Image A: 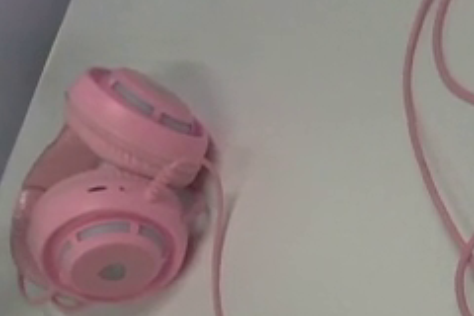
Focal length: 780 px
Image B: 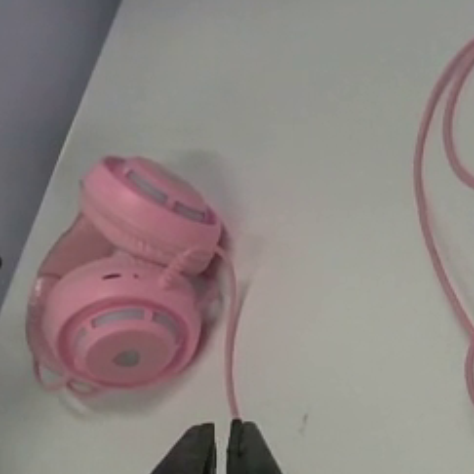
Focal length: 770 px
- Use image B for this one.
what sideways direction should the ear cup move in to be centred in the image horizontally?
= right
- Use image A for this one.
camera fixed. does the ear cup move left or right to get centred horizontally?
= right
